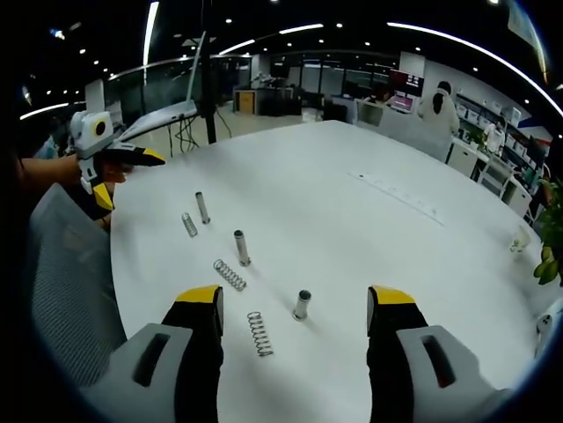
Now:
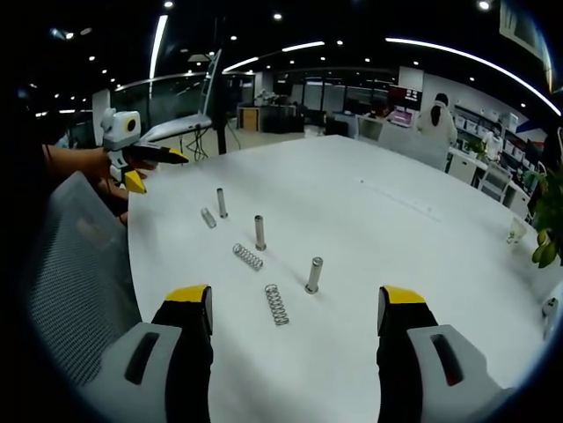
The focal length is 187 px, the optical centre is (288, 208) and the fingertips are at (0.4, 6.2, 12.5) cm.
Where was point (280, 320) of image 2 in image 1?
[264, 352]
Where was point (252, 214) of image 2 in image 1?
[233, 227]
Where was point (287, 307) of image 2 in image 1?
[271, 336]
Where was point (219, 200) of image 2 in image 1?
[199, 205]
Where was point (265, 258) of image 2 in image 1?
[249, 276]
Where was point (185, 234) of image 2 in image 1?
[165, 243]
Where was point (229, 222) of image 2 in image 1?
[211, 229]
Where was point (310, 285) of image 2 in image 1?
[297, 311]
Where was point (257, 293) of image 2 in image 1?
[240, 318]
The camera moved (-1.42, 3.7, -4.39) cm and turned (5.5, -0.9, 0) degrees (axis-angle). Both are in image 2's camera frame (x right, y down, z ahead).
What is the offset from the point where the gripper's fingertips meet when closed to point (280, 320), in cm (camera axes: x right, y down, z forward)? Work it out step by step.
In image 1: (264, 352)
Lens distortion: too large to triangulate
Depth: about 18.2 cm
Right of the camera: about -1.0 cm
Down from the camera: about 12.6 cm
From the fingertips = (right, down, depth) - fingertips = (-1.0, 12.6, 18.2) - (0.4, 6.2, 12.5) = (-1.4, 6.4, 5.7) cm
Between the fingers? no
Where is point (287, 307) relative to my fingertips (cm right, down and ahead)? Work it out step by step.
In image 1: (271, 336)
Lens distortion: too large to triangulate
Depth: about 19.9 cm
Right of the camera: about -0.2 cm
Down from the camera: about 11.7 cm
From the fingertips = (right, down, depth) - fingertips = (-0.2, 11.7, 19.9) - (0.4, 6.2, 12.5) = (-0.6, 5.5, 7.4) cm
Between the fingers? no
